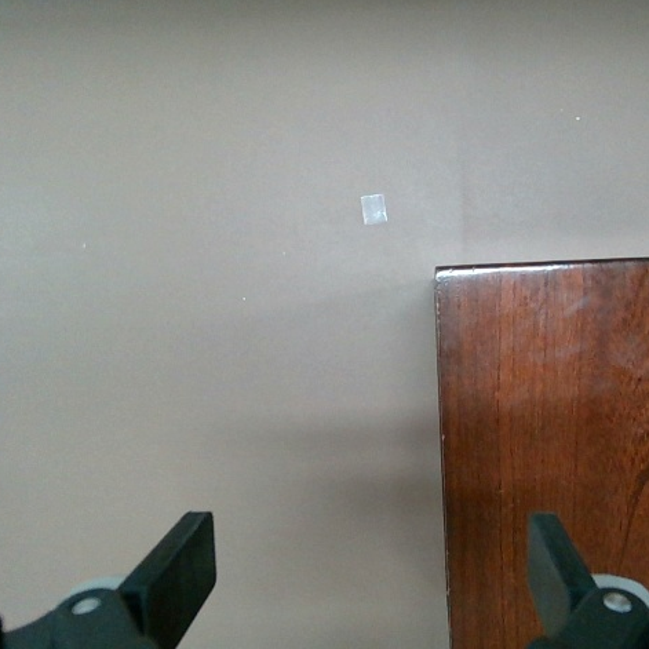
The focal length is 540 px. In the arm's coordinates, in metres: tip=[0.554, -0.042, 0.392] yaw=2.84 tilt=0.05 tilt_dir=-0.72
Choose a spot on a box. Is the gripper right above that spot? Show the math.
Box: at (635, 444)
Going straight down, the gripper lands at: (414, 359)
Error right in the picture ≈ 0.151 m
Error up in the picture ≈ -0.031 m
Picture right, in the arm's axes = (cos(yaw), sin(yaw)) = (cos(2.84), sin(2.84)) = (-0.955, 0.297)
Picture up, in the arm's axes = (-sin(yaw), cos(yaw)) = (-0.297, -0.955)
Move = error right * picture right + error up * picture up = 0.151 * (-0.955, 0.297) + (-0.031) * (-0.297, -0.955) = (-0.135, 0.074) m
Goal = tip + move = (0.554, -0.042) + (-0.135, 0.074) = (0.419, 0.032) m
Length of the move = sqrt((-0.135)^2 + 0.074^2) = 0.154 m
Lined up (within 0.02 m)? 0.154 >= 0.02, so no
